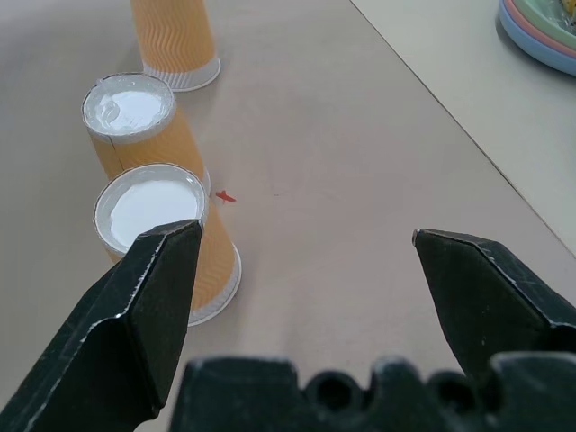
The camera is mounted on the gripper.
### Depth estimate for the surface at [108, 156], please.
I'd estimate 7.5 inches.

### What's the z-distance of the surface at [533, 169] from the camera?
I'd estimate 11.9 inches.

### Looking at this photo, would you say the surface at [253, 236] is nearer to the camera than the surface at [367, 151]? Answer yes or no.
Yes.

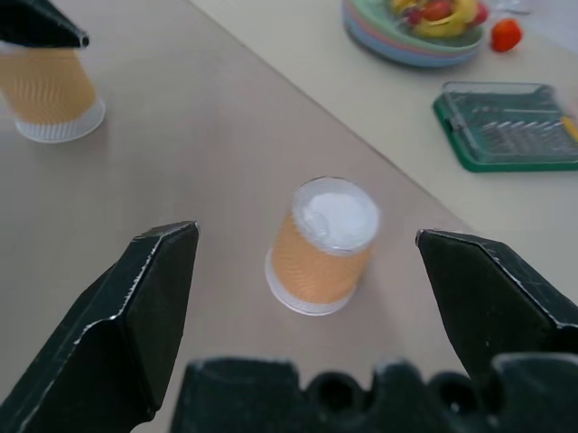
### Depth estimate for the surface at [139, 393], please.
I'd estimate 2.6 inches.

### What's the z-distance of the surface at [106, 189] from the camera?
I'd estimate 11.4 inches.

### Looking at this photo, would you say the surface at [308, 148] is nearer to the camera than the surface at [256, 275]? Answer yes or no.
No.

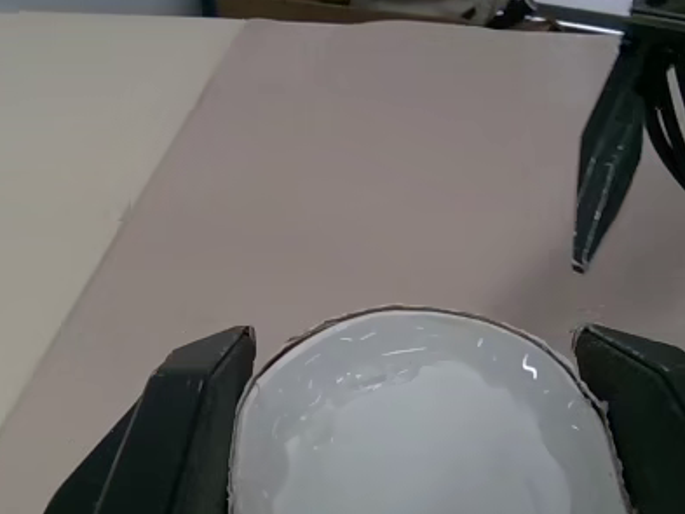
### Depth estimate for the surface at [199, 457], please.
I'd estimate 2.8 inches.

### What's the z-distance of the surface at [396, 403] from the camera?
I'd estimate 3.5 inches.

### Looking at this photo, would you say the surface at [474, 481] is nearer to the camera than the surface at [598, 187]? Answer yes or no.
Yes.

